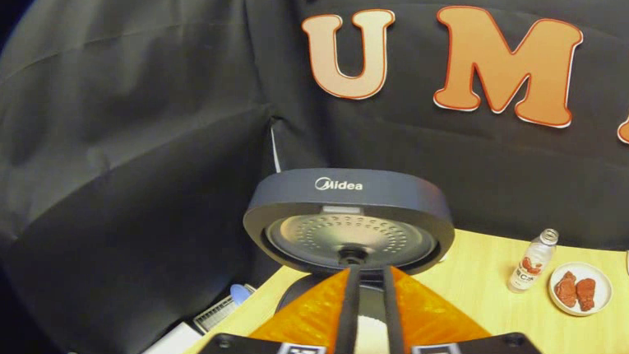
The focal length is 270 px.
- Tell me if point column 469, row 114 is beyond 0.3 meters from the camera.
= Yes.
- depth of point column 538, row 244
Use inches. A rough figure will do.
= 15
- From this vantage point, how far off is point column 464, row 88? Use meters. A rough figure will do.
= 0.54
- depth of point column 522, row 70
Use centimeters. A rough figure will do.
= 41
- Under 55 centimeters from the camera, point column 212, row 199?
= No.
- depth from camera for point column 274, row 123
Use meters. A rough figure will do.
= 1.11
